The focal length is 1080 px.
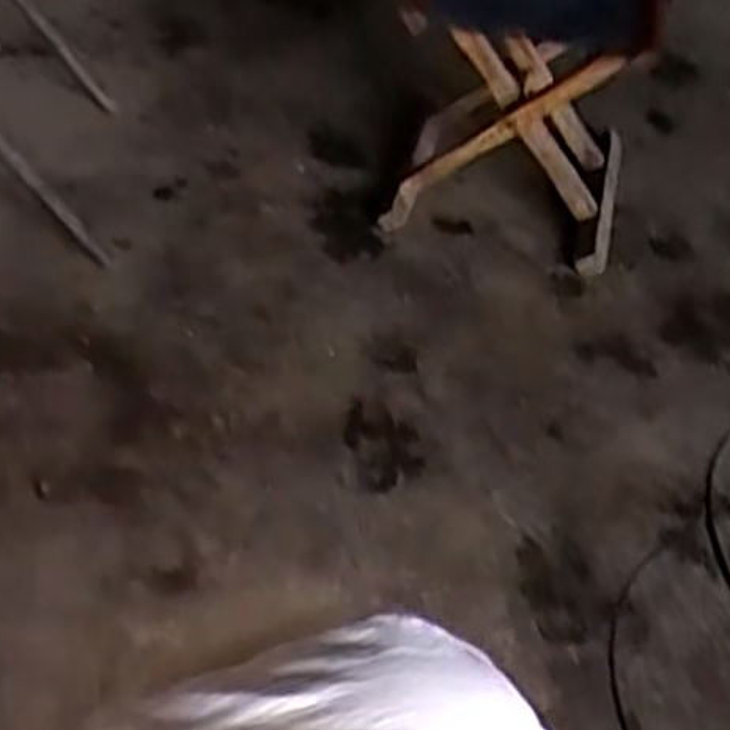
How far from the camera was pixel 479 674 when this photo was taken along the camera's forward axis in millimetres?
340

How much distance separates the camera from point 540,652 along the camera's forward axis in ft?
2.889

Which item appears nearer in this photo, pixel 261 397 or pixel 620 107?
pixel 261 397

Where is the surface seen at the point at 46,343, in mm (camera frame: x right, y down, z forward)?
(-318, -21, 1063)

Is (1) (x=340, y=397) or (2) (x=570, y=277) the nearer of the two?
(1) (x=340, y=397)

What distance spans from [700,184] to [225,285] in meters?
0.646

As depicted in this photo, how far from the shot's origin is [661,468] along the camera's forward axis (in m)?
1.021

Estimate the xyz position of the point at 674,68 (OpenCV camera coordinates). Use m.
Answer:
(0.466, -0.448, 1.641)

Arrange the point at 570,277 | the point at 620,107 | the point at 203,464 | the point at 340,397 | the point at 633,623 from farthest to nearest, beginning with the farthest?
the point at 620,107
the point at 570,277
the point at 340,397
the point at 203,464
the point at 633,623

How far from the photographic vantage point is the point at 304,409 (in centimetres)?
103.8

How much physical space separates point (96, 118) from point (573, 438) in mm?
699

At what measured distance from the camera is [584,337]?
44.76 inches

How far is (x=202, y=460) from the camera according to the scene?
97.4 cm

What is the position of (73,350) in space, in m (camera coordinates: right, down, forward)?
(-0.291, -0.015, 1.064)

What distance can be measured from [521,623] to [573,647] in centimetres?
4.7

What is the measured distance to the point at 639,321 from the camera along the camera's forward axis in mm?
1179

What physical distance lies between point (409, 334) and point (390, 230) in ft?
0.623

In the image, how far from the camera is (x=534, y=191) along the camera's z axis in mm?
1255

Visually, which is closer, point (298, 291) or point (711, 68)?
point (298, 291)

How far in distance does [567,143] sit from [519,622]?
603 millimetres

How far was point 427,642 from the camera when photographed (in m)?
0.340

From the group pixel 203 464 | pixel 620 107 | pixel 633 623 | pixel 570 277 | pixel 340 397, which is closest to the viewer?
pixel 633 623

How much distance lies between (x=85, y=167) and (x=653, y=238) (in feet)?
2.261
